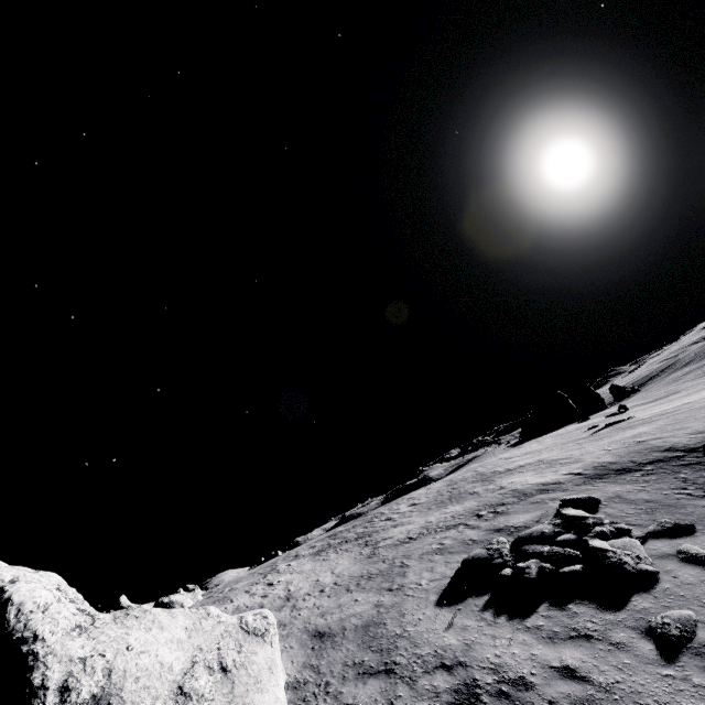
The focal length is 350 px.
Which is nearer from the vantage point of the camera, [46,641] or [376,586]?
[46,641]

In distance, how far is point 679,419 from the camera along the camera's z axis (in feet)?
70.0

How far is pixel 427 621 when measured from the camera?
927 cm

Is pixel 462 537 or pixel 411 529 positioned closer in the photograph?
pixel 462 537

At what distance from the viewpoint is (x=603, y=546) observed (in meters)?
9.55

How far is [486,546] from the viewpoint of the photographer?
458 inches

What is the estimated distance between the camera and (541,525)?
1181 cm

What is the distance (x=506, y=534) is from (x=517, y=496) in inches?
215

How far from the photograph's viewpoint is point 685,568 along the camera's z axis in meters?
8.27

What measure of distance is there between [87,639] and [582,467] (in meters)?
21.6

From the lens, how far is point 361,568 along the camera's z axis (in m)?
16.2

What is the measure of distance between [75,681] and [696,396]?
4993 centimetres

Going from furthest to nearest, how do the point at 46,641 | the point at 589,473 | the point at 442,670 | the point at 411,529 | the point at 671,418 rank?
1. the point at 671,418
2. the point at 411,529
3. the point at 589,473
4. the point at 442,670
5. the point at 46,641

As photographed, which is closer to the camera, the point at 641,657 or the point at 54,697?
the point at 54,697

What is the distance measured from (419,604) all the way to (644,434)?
18964mm

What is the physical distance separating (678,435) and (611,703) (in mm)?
17977

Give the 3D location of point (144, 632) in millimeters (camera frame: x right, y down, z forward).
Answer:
(-3491, 4713, 5926)

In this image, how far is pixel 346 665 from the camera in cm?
865

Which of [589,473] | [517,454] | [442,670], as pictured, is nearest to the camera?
[442,670]

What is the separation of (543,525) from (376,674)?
23.4 feet

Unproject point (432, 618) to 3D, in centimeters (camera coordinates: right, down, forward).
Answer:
(212, 706, 936)

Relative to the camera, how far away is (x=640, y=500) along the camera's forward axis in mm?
12492

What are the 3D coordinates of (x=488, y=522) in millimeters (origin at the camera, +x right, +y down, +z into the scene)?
(6027, 7540, 15617)
